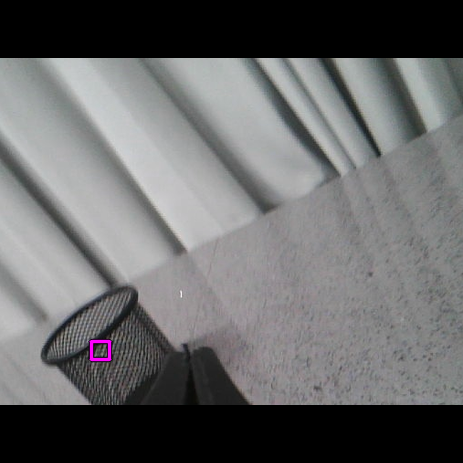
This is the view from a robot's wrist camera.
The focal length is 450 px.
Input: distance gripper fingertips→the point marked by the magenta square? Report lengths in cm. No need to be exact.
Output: 21 centimeters
